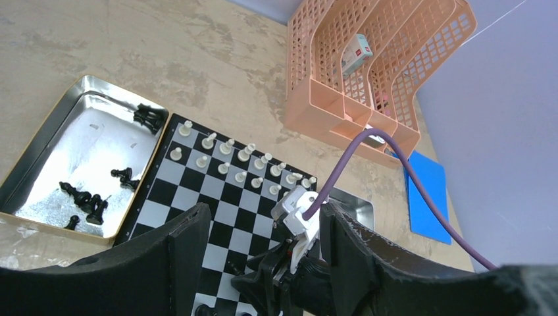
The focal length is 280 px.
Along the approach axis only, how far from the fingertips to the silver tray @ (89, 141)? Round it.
19 cm

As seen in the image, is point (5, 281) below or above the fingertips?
below

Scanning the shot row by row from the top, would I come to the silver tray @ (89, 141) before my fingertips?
yes

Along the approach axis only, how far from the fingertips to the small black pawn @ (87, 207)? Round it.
10 cm

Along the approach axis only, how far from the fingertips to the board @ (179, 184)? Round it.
16 cm

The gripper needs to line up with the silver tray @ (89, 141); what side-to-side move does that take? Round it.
left: 25 cm

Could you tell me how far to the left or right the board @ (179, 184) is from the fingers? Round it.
left: 14 cm

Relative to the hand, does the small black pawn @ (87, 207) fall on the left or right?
left

